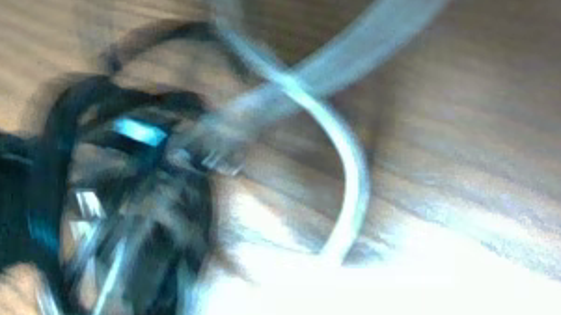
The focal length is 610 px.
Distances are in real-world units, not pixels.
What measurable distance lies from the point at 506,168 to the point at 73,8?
0.167 m

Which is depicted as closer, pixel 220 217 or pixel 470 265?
pixel 470 265

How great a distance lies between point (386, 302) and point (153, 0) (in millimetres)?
131

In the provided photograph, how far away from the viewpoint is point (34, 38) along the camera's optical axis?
246 millimetres

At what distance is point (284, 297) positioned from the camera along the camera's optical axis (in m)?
0.198

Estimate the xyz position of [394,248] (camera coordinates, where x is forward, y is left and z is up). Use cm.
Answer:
(18.4, -3.2, -2.7)

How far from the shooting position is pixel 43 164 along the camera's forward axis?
0.104 metres

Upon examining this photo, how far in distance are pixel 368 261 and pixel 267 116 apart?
55 millimetres

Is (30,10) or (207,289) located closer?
(207,289)

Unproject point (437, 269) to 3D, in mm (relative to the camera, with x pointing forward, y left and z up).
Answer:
(180, -42, -31)

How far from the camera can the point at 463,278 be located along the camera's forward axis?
177mm

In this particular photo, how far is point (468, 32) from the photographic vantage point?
17.7 centimetres

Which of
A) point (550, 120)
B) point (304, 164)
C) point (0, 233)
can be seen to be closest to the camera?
point (0, 233)

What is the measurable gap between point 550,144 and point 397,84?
41mm

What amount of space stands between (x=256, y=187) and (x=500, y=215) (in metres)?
0.071

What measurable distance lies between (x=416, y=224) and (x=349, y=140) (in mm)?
31

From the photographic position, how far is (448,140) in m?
0.179

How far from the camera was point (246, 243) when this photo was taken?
0.204m

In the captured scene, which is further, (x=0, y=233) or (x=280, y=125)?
(x=280, y=125)

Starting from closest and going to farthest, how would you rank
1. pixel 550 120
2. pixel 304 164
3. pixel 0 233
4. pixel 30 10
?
pixel 0 233 < pixel 550 120 < pixel 304 164 < pixel 30 10

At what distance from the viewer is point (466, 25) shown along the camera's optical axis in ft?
0.581

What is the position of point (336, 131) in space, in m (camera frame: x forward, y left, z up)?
(0.192, -0.016, 0.008)

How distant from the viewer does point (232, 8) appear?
0.677ft
